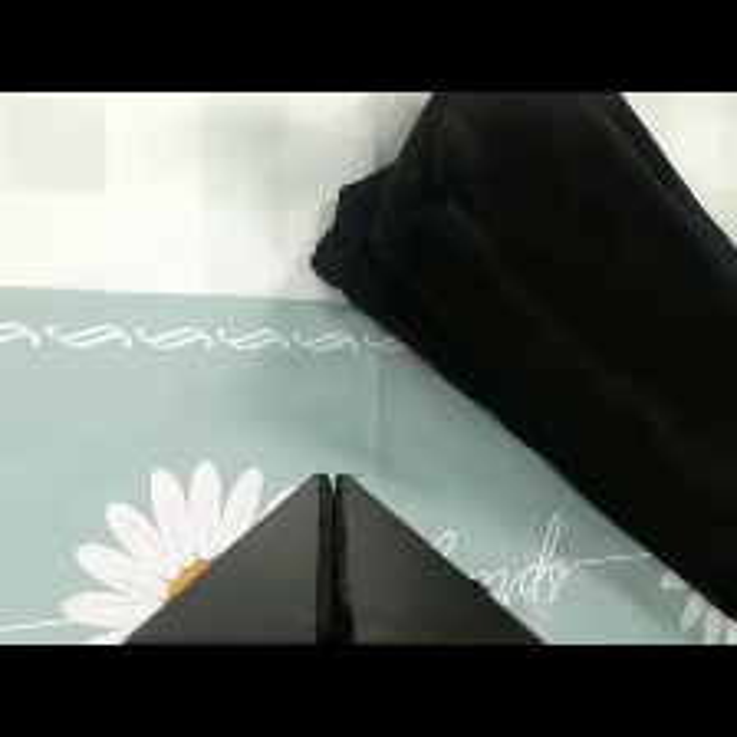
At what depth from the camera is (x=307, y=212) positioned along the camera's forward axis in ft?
1.16

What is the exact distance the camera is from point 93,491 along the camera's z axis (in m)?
0.31

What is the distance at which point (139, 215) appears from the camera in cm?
32.3

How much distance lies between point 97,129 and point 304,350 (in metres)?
0.12

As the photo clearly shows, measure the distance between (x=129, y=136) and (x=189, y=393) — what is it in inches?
4.24

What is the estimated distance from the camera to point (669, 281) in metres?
0.39

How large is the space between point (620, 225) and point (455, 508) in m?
0.16

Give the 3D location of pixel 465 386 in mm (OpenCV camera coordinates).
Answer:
(59, 3, 381)

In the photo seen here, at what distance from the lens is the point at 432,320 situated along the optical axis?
366 mm

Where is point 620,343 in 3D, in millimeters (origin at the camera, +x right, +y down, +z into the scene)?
(139, -19, 397)

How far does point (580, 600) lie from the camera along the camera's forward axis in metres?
0.41

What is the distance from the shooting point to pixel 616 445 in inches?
15.91

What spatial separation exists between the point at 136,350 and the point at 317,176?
0.11 metres

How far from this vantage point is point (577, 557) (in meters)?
0.41

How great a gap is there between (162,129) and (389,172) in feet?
0.34

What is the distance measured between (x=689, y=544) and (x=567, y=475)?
0.281ft

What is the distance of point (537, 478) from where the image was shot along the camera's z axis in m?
0.40

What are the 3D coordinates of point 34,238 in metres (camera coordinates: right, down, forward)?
(-0.120, -0.055, 0.307)
